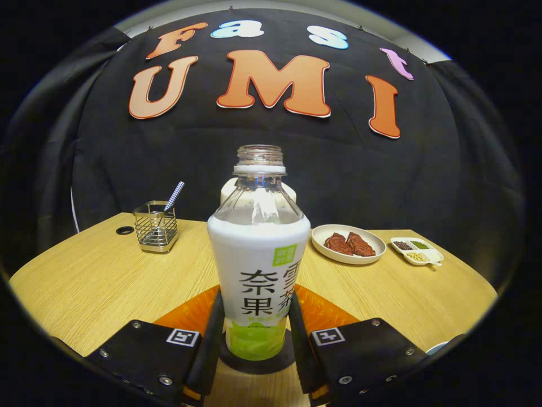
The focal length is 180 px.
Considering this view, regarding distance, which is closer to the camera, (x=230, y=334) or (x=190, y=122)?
(x=230, y=334)

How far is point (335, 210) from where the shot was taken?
1.885 ft

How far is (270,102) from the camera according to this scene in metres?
0.473

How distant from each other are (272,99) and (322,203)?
0.396 m

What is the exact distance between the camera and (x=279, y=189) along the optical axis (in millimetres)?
98

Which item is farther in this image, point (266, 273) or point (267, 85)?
point (267, 85)

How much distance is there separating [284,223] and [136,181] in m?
0.646

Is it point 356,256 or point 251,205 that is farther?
point 356,256

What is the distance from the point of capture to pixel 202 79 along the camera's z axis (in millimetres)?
441

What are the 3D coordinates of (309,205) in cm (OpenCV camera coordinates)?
(11.8, 0.6, 56.3)

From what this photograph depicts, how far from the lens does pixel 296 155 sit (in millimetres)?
519

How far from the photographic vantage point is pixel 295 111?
1.589 ft

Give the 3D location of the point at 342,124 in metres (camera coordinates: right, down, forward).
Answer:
(0.232, -0.289, 0.508)

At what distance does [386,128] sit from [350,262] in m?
0.554

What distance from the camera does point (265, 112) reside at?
48.2 cm

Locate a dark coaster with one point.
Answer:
[258, 366]

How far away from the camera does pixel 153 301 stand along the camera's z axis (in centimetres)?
18.1

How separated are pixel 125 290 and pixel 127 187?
50.8 centimetres
